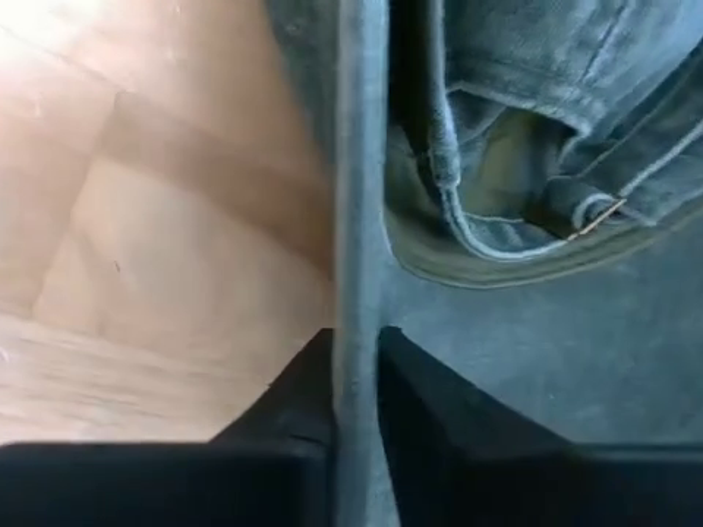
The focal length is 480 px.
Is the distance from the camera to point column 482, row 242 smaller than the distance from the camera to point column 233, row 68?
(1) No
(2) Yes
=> 1
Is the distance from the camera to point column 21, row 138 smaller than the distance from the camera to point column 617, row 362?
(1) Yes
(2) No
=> 1
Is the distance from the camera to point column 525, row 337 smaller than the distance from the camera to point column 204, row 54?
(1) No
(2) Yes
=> 1
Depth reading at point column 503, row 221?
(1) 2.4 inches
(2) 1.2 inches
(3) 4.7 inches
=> 3
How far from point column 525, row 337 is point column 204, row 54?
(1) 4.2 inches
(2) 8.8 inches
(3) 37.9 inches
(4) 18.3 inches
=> 1
